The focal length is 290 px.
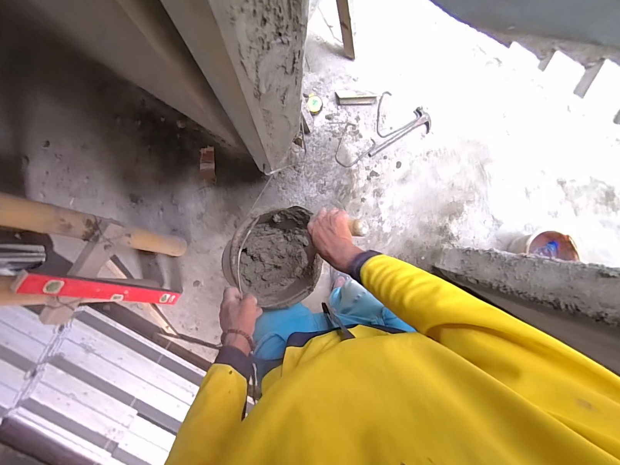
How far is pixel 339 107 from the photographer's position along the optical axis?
127.7 cm

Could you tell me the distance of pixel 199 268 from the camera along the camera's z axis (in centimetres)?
126.3

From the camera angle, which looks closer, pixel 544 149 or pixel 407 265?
pixel 407 265

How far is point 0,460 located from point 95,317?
26.35 inches

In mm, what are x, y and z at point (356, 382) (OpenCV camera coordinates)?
(50, 161, 309)

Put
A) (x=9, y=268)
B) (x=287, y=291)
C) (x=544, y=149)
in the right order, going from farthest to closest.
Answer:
(x=544, y=149) → (x=9, y=268) → (x=287, y=291)

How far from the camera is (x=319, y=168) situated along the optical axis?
1.29m

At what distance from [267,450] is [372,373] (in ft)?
0.41

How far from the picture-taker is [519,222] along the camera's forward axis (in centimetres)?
131.8

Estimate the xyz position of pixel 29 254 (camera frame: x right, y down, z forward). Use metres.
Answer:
(-1.149, 0.091, 1.171)

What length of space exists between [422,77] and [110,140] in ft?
4.61

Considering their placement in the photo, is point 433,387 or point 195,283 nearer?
point 433,387

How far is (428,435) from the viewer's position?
22.1cm

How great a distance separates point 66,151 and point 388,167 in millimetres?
1401

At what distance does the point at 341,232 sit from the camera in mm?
530

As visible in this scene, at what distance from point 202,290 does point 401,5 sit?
1.53 m

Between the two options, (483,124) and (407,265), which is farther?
(483,124)

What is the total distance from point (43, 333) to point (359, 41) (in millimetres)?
1771

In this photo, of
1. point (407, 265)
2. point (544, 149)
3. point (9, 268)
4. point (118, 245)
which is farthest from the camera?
point (544, 149)

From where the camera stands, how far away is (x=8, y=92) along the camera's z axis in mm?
1201

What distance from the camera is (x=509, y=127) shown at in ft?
4.20

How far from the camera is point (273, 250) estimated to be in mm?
718

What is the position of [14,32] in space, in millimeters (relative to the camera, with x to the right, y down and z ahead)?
(-1201, -814, 1164)
